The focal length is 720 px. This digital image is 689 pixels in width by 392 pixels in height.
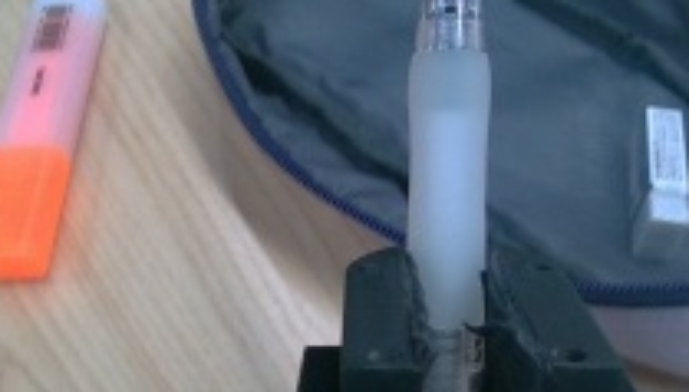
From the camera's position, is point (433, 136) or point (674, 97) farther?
point (674, 97)

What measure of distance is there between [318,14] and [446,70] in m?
0.156

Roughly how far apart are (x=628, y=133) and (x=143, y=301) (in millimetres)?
155

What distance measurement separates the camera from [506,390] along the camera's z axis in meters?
0.082

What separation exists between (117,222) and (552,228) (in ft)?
0.425

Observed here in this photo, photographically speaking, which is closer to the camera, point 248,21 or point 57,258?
point 57,258

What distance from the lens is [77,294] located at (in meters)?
0.208

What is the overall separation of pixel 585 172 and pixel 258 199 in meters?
0.100

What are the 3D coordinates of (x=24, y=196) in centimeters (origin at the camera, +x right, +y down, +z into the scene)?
(-9.1, 0.0, 21.1)

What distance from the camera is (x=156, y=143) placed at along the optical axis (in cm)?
24.1

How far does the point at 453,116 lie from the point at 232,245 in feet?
0.401

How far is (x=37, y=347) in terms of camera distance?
199mm

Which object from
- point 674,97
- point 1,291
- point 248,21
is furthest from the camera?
point 248,21

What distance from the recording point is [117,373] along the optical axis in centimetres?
19.2

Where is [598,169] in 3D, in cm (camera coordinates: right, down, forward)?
(7.7, -0.8, 21.4)

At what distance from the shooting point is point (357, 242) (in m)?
0.214

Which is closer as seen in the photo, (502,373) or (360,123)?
(502,373)

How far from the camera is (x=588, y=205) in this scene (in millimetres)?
205

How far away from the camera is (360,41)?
249 millimetres

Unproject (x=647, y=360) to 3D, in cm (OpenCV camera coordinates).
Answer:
(7.5, 4.0, 16.9)

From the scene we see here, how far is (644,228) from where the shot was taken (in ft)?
0.607

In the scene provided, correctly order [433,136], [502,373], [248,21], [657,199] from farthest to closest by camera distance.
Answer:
[248,21] → [657,199] → [433,136] → [502,373]

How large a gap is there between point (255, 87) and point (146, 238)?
59 mm
